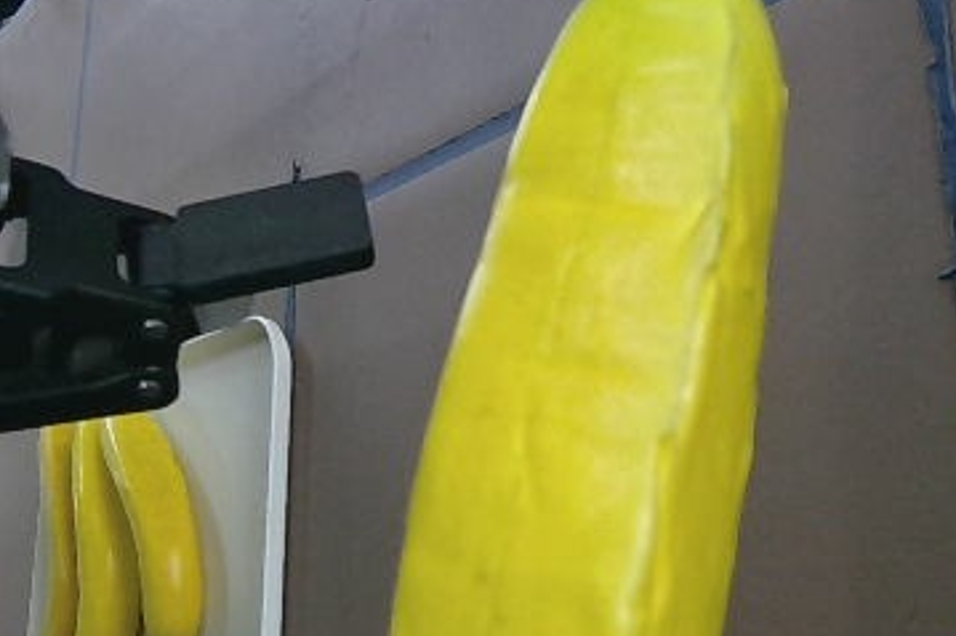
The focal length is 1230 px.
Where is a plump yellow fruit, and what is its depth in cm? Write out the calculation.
Position in the image: (568, 557)
Endpoints: (440, 390), (752, 427)
Size in the image = sqrt((752 - 440)^2 + (427 - 390)^2) = 314 px
Real size ≈ 3.1 cm
Distance from the camera = focal length * real size / size in the image = 1230 * 3.1 / 314 = 12.1 cm
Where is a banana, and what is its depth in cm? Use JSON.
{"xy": [107, 610], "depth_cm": 75.0}
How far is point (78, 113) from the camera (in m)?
1.065
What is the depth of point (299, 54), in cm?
71.9
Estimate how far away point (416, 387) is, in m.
0.561
